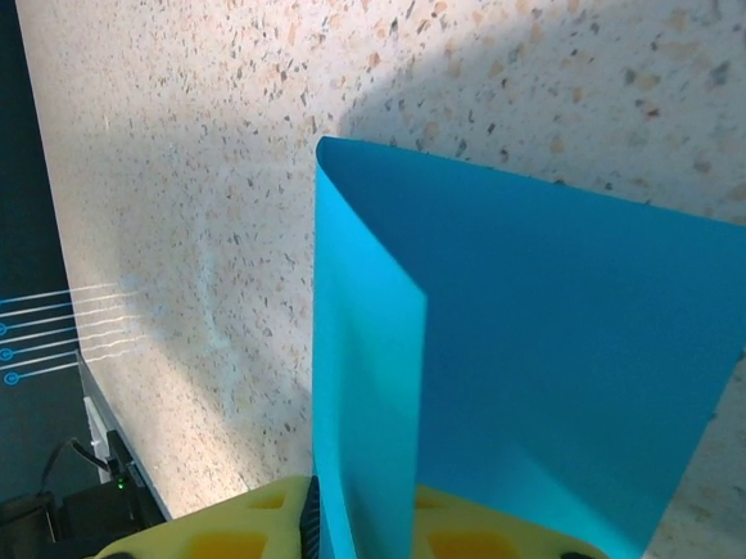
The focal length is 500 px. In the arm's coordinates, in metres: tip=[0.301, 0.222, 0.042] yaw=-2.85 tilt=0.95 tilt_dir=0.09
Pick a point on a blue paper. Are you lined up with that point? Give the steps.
Blue paper: pixel (584, 341)
Spot straight below the gripper: (461, 444)
Gap right in the picture ≈ 0.024 m
Gap up in the picture ≈ 0.030 m
Picture right, in the arm's axes = (cos(yaw), sin(yaw)) = (cos(-2.85), sin(-2.85)) = (-0.958, -0.287)
Picture up, in the arm's axes = (-sin(yaw), cos(yaw)) = (0.287, -0.958)
Move = gap right · picture right + gap up · picture up = 0.024 · (-0.958, -0.287) + 0.030 · (0.287, -0.958) = (-0.014, -0.036) m
Target = tip + move = (0.301, 0.222) + (-0.014, -0.036) = (0.287, 0.186) m
Length of the move = √((-0.014)² + (-0.036)²) = 0.039 m
Lined up (within 0.02 m)? 0.039 ≥ 0.02, so no
